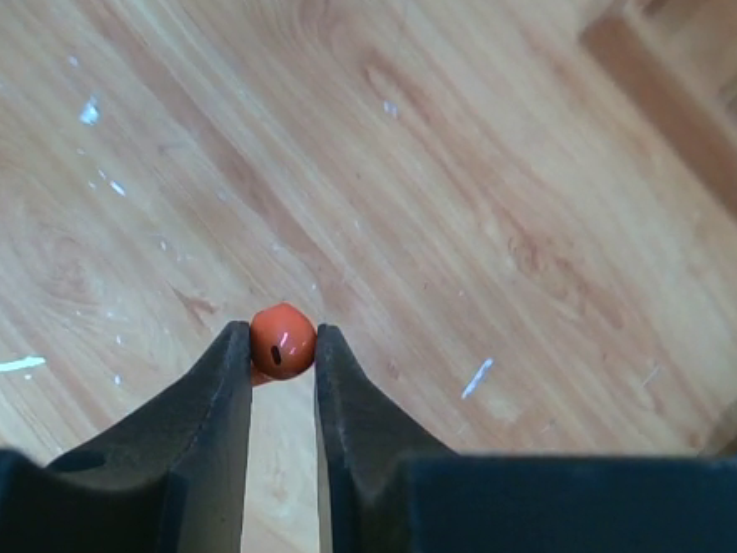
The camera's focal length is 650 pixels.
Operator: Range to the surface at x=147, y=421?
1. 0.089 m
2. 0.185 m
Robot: 1
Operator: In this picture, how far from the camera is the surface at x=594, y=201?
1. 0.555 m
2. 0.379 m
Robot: 2
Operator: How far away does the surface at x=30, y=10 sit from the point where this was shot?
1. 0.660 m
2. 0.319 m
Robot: 2
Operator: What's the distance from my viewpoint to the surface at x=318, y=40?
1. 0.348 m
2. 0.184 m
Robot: 1
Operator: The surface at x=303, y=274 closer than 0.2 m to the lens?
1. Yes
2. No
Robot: 2
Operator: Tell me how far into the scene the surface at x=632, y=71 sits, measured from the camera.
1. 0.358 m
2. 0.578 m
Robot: 1
